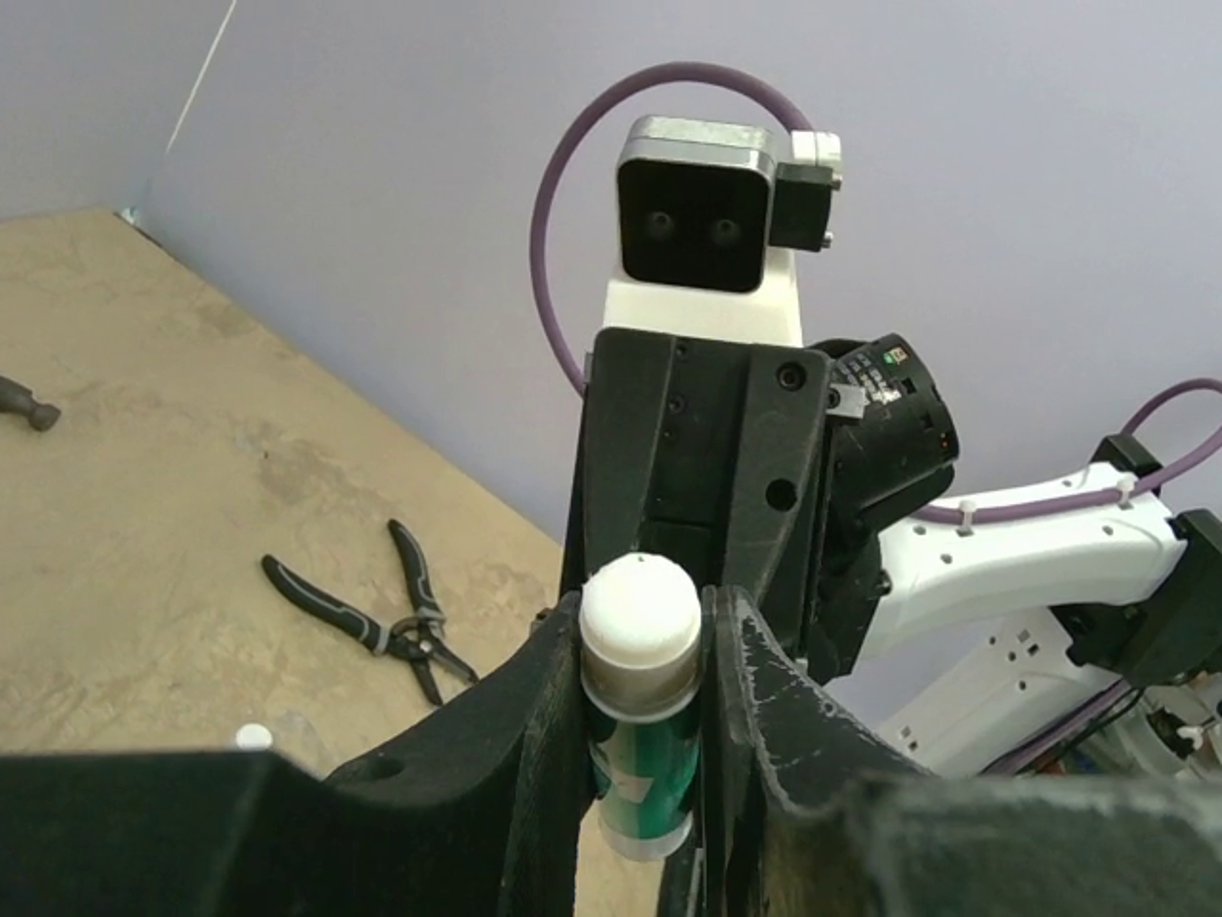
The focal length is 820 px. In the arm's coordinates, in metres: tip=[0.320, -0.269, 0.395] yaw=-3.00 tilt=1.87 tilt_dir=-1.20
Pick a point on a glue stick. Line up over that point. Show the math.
Glue stick: pixel (640, 593)
Spot straight below the gripper: below the image
Offset right in the image: about -0.014 m
Offset up in the image: about -0.026 m, ignoring height (the point only appears above the landing spot because of the viewpoint)
Image right, in the arm's axes = (cos(yaw), sin(yaw)) = (cos(-3.00), sin(-3.00)) = (-0.990, -0.141)
Image up, in the arm's axes = (-sin(yaw), cos(yaw)) = (0.141, -0.990)
Move = offset right * image right + offset up * image up = -0.014 * (-0.990, -0.141) + (-0.026) * (0.141, -0.990) = (0.010, 0.028) m
Target = tip + move = (0.320, -0.269) + (0.010, 0.028) = (0.330, -0.241) m
Distance to move = sqrt(0.010^2 + 0.028^2) = 0.030 m
Lined up to begin with (within 0.02 m)? 0.030 >= 0.02, so no
